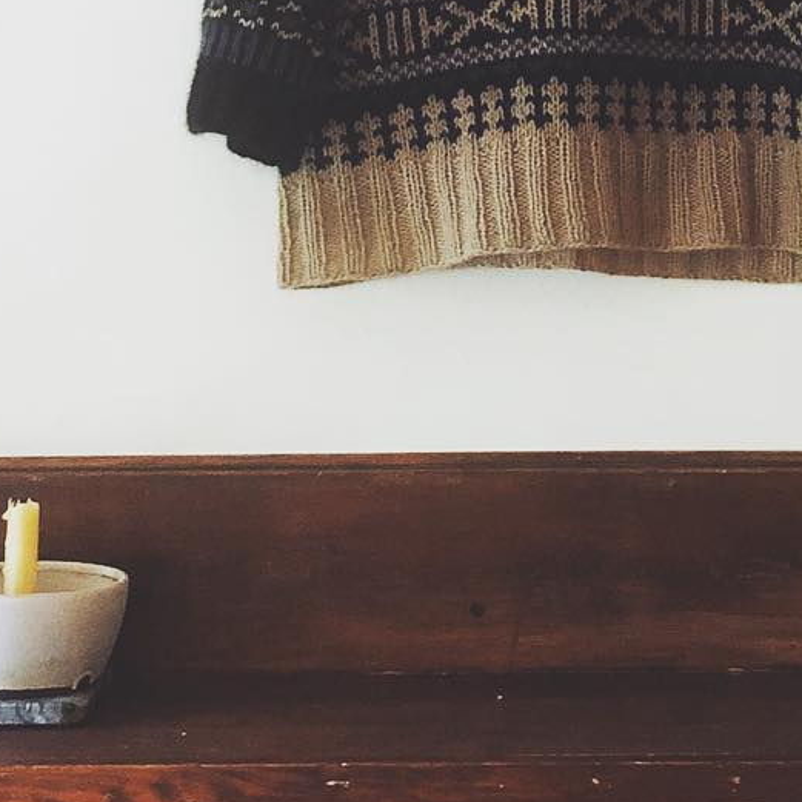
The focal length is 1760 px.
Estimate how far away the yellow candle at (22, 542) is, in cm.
113.7
